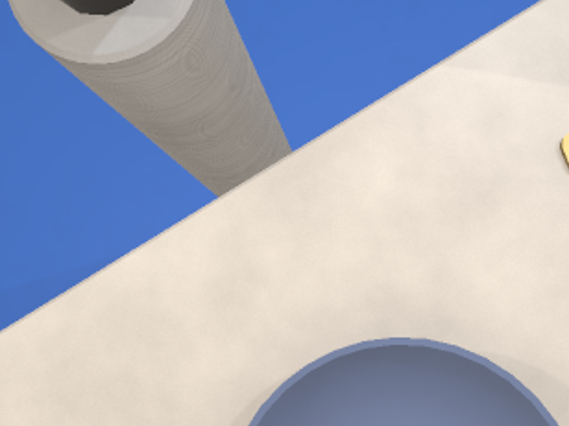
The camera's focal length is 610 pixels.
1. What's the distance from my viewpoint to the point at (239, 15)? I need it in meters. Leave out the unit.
1.105
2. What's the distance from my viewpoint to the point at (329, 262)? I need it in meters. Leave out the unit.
0.275
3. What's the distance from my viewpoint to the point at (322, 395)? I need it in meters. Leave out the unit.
0.251
